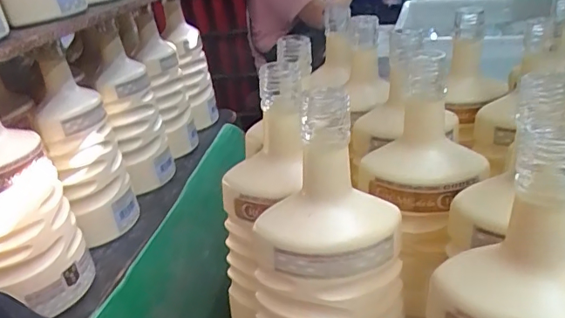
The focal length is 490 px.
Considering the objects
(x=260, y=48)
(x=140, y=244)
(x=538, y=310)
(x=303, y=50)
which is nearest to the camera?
(x=538, y=310)

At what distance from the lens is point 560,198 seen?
221 mm

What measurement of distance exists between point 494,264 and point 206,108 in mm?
633

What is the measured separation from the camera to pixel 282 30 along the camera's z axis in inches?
40.02

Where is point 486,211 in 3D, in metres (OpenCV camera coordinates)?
(0.130, 0.033, 0.313)

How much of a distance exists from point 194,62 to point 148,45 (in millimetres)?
95

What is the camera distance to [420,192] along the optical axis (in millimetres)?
369

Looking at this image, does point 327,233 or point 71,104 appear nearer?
point 327,233

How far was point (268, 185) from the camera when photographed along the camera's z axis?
1.194ft

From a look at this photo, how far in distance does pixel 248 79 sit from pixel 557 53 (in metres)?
1.194

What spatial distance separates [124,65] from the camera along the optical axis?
608mm

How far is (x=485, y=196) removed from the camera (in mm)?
321

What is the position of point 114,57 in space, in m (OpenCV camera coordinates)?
(-0.206, -0.125, 0.605)

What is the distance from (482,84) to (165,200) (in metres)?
0.431

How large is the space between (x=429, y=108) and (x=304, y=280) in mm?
190

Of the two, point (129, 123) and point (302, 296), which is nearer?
point (302, 296)

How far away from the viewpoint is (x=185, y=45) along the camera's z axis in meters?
0.747

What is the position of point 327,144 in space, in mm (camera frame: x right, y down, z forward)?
(27, -9, 299)

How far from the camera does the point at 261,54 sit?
122.7 centimetres

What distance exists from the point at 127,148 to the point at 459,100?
0.418 metres

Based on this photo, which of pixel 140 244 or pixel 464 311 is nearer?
pixel 464 311

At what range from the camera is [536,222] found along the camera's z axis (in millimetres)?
230

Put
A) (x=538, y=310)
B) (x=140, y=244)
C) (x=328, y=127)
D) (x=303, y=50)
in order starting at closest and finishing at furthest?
1. (x=538, y=310)
2. (x=328, y=127)
3. (x=303, y=50)
4. (x=140, y=244)
